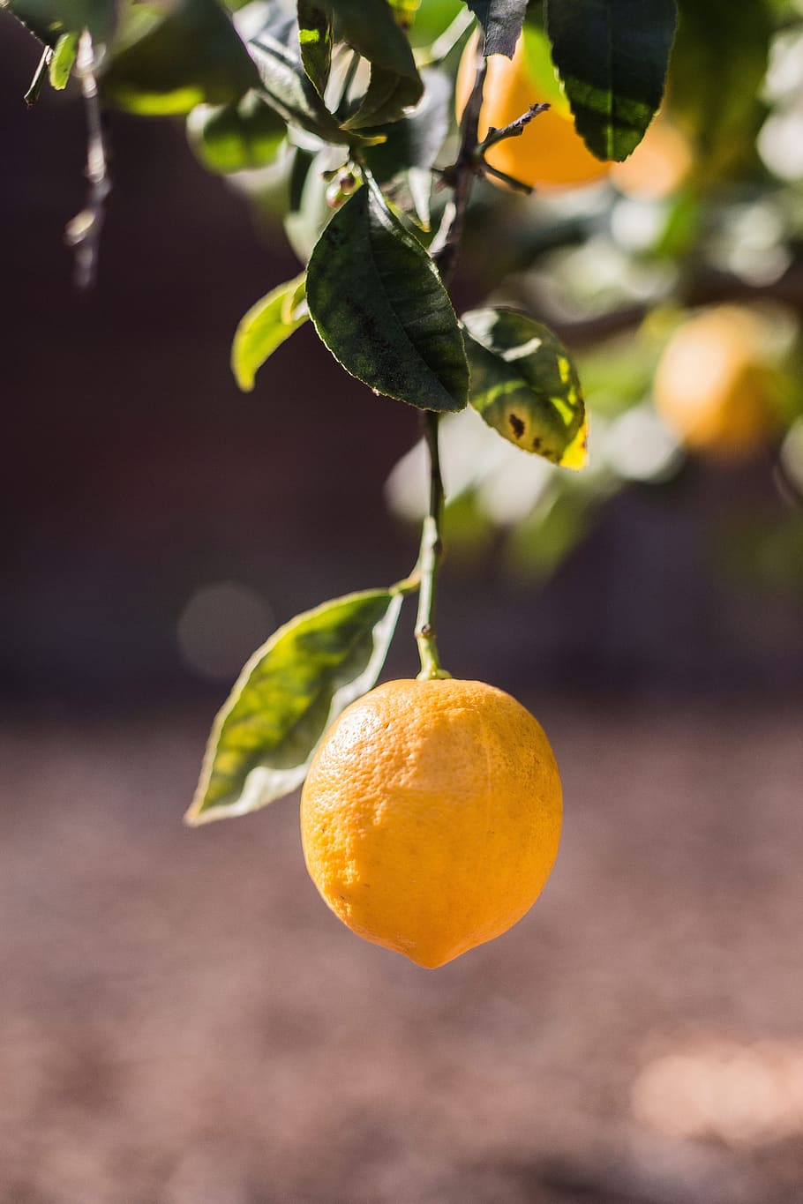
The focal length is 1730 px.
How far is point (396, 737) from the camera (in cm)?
43.6
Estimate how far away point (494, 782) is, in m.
0.432
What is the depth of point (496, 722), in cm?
43.9
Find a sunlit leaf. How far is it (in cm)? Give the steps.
Position in the image: (386, 307)
Opposite edges: (339, 211), (437, 408)
Span in pixels = √((437 - 339)² + (408 - 211)²) = 220 px
Actual span ≈ 5.2 cm
Depth = focal length · actual span / span in pixels = 1730 · 5.2 / 220 = 40.9 cm
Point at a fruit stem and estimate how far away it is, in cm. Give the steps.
Position in the image: (430, 416)
Opposite edges: (420, 676), (478, 51)
Span in pixels = √((478 - 420)² + (676 - 51)²) = 628 px
Actual span ≈ 16.1 cm
Depth = focal length · actual span / span in pixels = 1730 · 16.1 / 628 = 44.4 cm
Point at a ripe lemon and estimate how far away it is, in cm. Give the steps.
Position in the image: (431, 815)
Opposite edges: (405, 953), (458, 680)
Span in pixels = √((458 - 405)² + (953 - 680)²) = 278 px
Actual span ≈ 7.0 cm
Depth = focal length · actual span / span in pixels = 1730 · 7.0 / 278 = 43.6 cm
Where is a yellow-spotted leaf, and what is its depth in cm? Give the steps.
Position in the image: (526, 385)
Opposite edges: (478, 310), (578, 467)
Span in pixels = √((578 - 478)² + (467 - 310)²) = 186 px
Actual span ≈ 4.9 cm
Depth = focal length · actual span / span in pixels = 1730 · 4.9 / 186 = 45.6 cm
